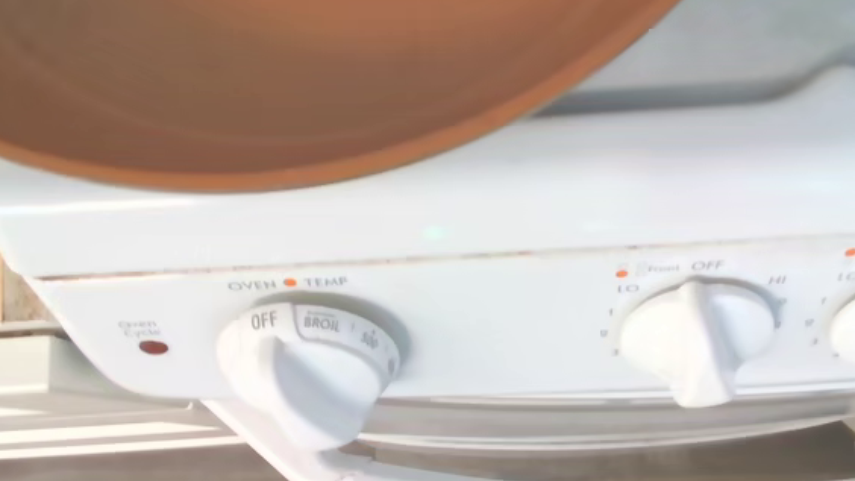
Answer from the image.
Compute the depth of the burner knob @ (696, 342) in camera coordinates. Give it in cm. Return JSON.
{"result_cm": 28.4}
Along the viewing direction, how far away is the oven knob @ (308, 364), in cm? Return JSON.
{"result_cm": 29.2}
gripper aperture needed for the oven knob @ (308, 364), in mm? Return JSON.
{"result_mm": 55}
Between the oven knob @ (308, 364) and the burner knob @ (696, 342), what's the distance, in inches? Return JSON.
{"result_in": 4.8}
